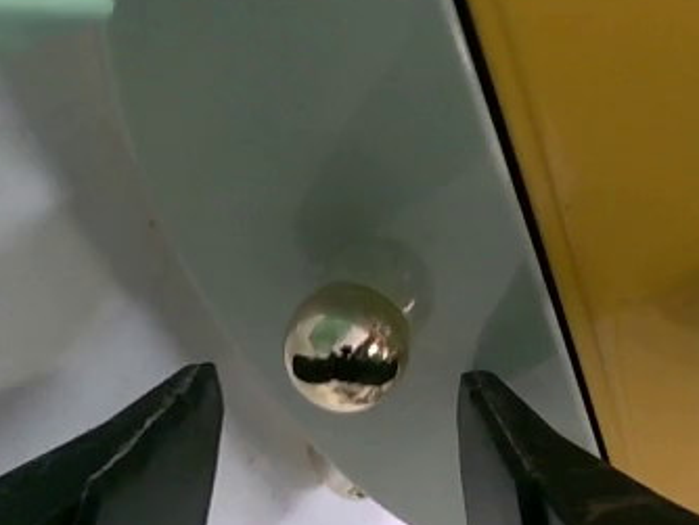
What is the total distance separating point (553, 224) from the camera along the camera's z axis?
12.8cm

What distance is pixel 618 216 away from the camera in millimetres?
122

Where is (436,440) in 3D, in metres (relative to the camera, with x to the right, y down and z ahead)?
(0.018, 0.037, 0.170)

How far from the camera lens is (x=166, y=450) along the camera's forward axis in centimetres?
11.2

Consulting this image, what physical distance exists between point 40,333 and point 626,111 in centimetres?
11.7

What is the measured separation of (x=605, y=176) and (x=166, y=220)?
0.085 meters

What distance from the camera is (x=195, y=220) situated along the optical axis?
159 millimetres

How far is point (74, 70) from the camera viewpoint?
0.174 meters

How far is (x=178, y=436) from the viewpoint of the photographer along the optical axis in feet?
0.391

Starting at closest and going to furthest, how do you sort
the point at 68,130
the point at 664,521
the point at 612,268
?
the point at 664,521, the point at 612,268, the point at 68,130

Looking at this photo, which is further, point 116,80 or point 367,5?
point 116,80

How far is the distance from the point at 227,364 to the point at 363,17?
11.3cm

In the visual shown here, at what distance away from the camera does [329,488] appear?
0.244 metres

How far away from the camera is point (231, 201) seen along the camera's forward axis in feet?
0.496

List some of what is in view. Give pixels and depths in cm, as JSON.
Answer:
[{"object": "gold knob", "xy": [344, 346], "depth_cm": 13.5}]

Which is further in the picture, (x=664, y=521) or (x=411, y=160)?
(x=411, y=160)

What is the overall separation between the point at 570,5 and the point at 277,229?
65 mm

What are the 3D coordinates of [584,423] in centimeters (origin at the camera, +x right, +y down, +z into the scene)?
(4.3, 2.9, 14.8)
